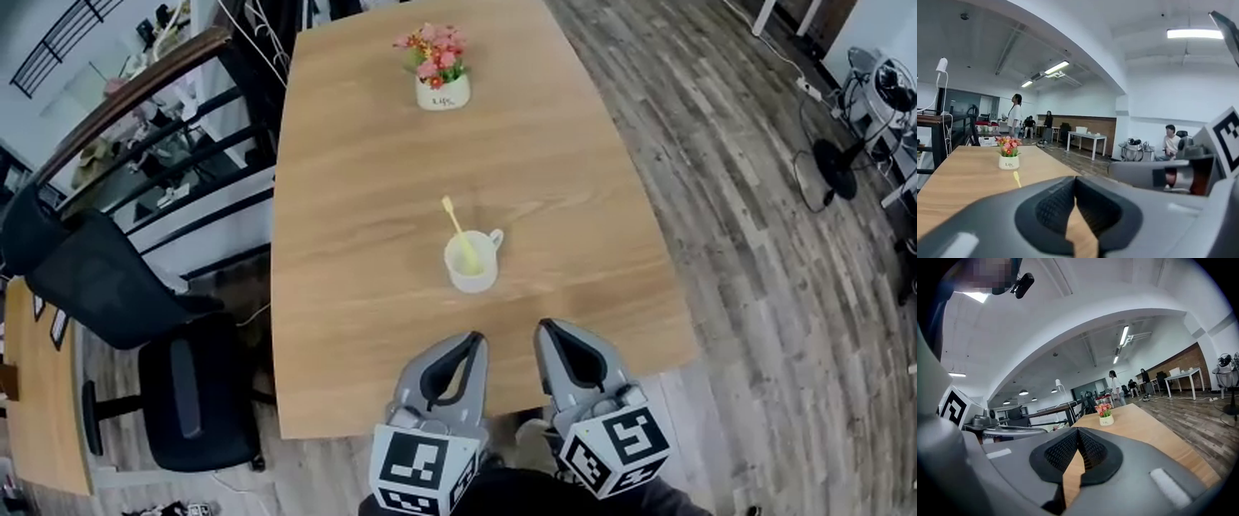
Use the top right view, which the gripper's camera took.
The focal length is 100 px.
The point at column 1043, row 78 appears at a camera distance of 4.33 m.
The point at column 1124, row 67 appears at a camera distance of 2.60 m.
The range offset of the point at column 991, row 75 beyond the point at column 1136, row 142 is 1.83 m.
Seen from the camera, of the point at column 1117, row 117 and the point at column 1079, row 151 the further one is the point at column 1079, row 151.
